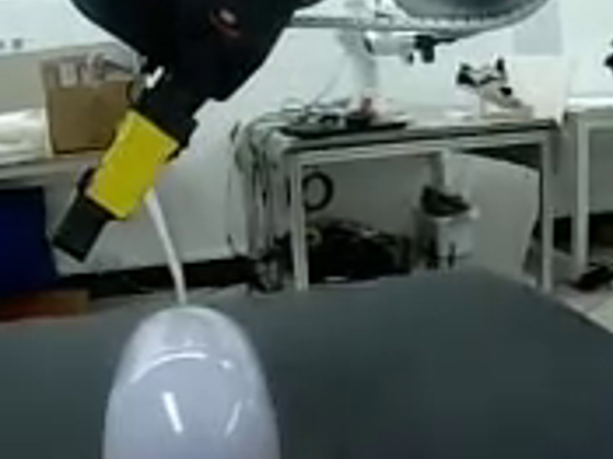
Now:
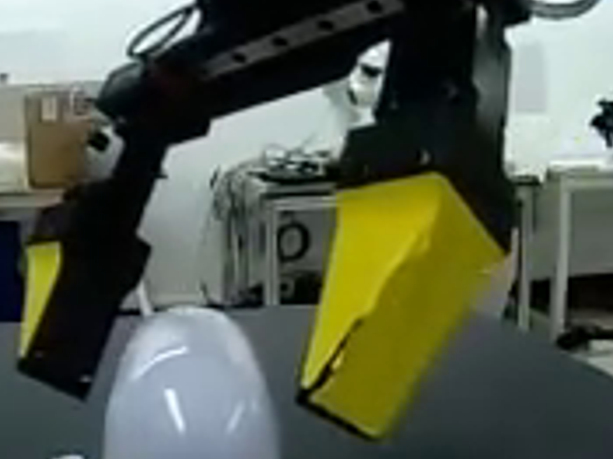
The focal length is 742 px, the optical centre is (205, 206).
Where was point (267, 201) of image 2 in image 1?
[290, 155]
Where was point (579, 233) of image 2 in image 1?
[598, 171]
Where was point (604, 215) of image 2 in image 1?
out of view
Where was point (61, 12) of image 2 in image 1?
out of view
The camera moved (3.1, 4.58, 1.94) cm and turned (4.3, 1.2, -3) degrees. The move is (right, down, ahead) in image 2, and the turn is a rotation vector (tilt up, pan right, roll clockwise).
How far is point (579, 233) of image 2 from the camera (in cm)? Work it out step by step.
In image 1: (598, 171)
Lens distortion: too large to triangulate
Depth ≈ 313.9 cm
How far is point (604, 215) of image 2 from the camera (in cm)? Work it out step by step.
In image 1: out of view, so can't triangulate
Depth ≈ 313.2 cm
